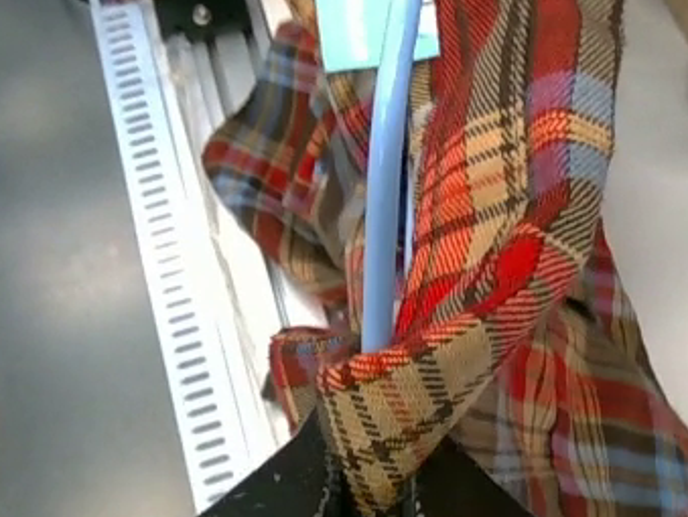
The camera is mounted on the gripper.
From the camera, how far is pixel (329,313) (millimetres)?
508 mm
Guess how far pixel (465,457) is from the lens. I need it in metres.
0.100 m
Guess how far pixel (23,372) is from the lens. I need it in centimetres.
52.5 cm
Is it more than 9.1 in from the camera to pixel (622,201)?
Yep
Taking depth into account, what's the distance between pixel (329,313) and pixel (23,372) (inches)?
8.0 in
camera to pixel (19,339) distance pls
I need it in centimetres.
53.5 cm
